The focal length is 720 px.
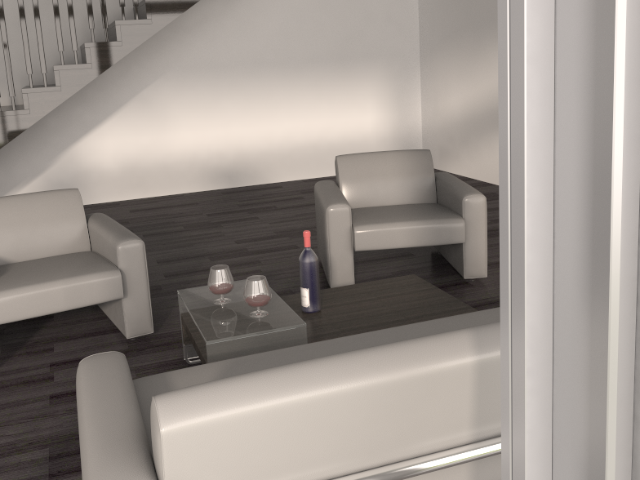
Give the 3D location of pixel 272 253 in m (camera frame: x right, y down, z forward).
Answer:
(-0.34, 0.09, 5.19)

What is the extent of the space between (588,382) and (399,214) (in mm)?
3172

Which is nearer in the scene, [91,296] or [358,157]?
[91,296]

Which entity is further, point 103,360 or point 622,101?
point 103,360

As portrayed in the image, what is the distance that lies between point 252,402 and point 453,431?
0.55 m

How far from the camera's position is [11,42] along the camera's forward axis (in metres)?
6.78

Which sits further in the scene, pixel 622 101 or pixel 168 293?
pixel 168 293

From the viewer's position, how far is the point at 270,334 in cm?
283

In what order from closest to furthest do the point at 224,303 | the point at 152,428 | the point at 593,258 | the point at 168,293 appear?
the point at 593,258 → the point at 152,428 → the point at 224,303 → the point at 168,293

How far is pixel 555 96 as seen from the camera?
1.13 meters

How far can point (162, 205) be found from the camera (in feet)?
23.3

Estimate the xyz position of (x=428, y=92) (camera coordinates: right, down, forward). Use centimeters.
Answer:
(124, -168, 820)

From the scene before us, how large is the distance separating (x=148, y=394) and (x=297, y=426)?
0.76 meters

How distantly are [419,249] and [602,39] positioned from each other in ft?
13.4

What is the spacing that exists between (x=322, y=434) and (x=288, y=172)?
6.52m

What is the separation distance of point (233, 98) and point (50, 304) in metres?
4.65

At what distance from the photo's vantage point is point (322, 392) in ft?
5.15

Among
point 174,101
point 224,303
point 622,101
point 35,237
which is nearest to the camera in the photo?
point 622,101

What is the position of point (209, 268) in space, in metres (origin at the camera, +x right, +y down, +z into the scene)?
(-0.75, 0.19, 4.92)

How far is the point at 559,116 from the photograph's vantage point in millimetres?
1133

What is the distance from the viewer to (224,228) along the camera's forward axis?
6.00 meters

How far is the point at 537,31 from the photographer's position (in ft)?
3.60

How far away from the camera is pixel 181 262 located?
16.7 feet
